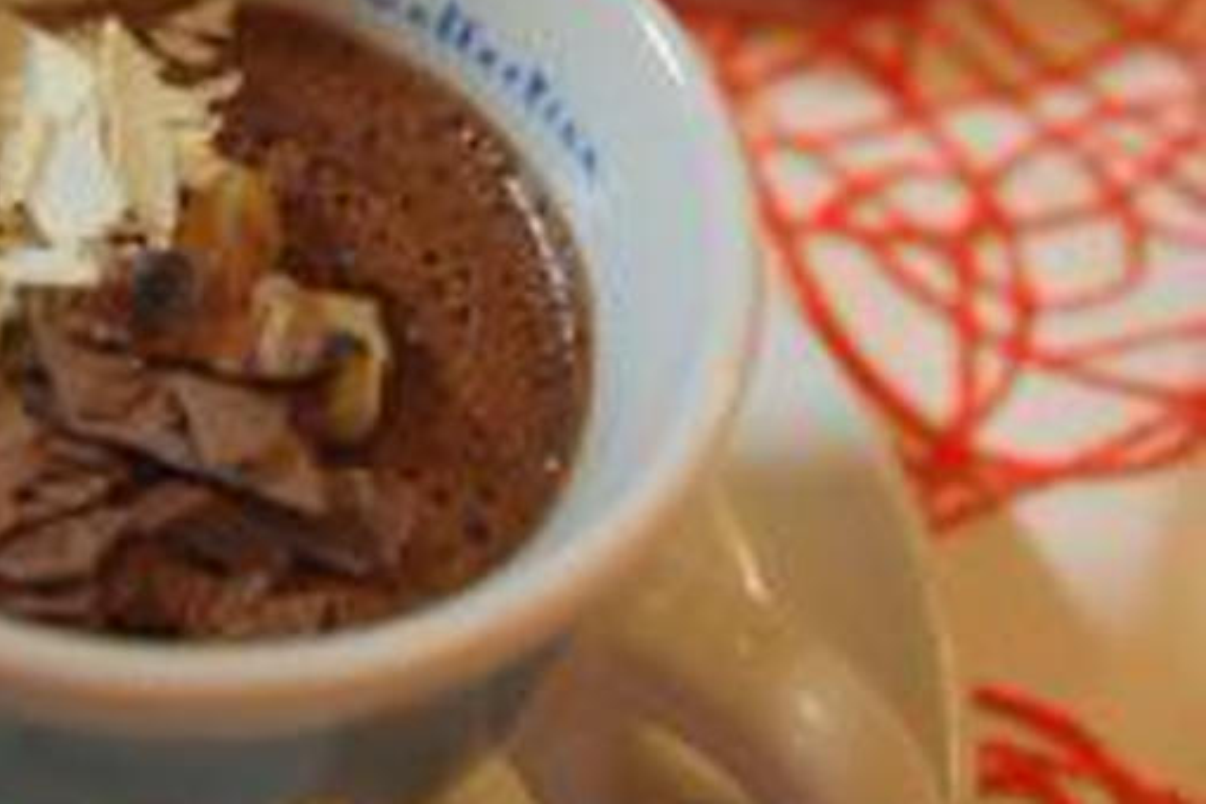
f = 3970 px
From where the picture was taken, the nut piece at (353, 367) is about 11 in away.
